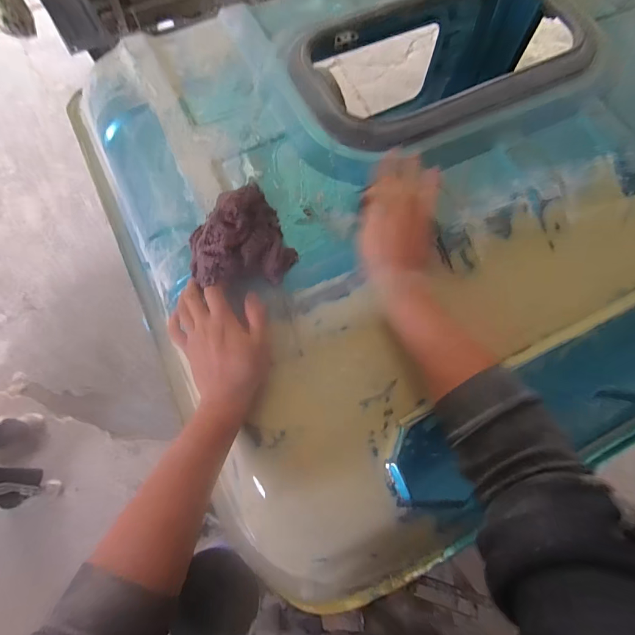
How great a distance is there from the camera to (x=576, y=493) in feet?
0.950

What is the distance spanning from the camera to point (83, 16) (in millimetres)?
1441

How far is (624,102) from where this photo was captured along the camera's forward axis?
24.15 inches

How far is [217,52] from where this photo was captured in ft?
2.087

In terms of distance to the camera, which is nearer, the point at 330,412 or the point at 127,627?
the point at 127,627

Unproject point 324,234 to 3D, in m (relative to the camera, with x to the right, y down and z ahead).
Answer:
(0.009, -0.115, 0.512)

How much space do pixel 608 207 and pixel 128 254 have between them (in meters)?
0.775

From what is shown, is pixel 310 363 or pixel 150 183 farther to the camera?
pixel 150 183

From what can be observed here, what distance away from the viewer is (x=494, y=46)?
3.692 ft

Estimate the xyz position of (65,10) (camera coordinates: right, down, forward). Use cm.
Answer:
(-95.4, -116.0, 139.9)

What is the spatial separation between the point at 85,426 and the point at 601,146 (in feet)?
8.819

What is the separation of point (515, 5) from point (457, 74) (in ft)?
0.676

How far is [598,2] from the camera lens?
72.1 cm

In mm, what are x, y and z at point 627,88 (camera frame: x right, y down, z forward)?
(523, -387, 630)

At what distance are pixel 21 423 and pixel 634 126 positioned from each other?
2.871 metres

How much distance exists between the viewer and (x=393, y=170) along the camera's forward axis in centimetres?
47.9

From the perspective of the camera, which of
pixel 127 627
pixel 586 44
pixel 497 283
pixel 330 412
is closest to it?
pixel 127 627

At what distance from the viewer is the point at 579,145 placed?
572mm

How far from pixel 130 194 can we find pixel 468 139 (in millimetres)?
523

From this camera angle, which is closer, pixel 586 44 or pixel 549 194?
pixel 549 194

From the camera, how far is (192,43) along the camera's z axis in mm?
636

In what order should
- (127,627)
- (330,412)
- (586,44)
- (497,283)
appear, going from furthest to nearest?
(586,44), (497,283), (330,412), (127,627)

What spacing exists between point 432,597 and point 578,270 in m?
0.625
